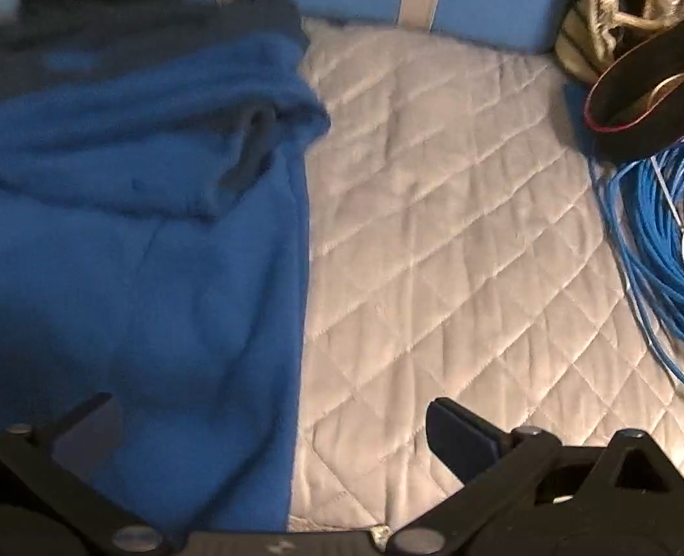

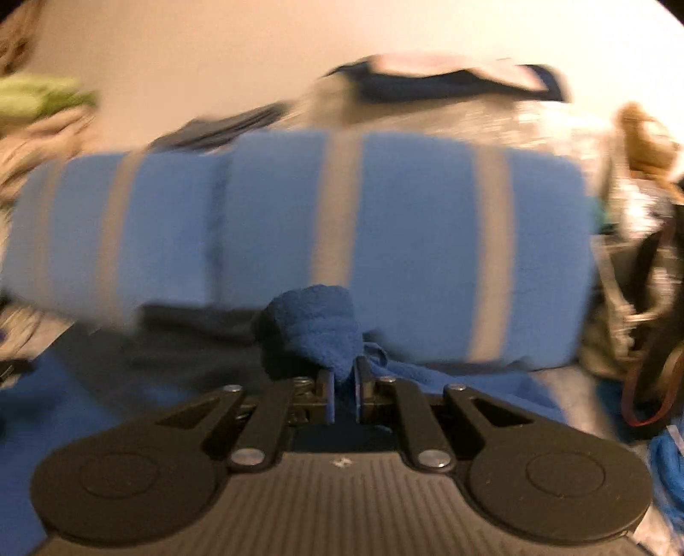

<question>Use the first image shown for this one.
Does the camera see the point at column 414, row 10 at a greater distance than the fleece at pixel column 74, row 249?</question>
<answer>Yes</answer>
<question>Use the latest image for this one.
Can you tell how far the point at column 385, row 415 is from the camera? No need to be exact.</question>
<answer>9 cm</answer>
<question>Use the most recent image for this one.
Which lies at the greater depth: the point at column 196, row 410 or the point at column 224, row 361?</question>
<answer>The point at column 224, row 361</answer>
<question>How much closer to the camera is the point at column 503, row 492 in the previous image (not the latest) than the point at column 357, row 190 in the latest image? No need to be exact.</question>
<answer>34 cm</answer>
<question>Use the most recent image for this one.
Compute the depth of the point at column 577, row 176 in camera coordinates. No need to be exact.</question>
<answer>36 cm</answer>
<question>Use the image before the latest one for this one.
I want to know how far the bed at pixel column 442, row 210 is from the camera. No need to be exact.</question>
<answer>39 cm</answer>
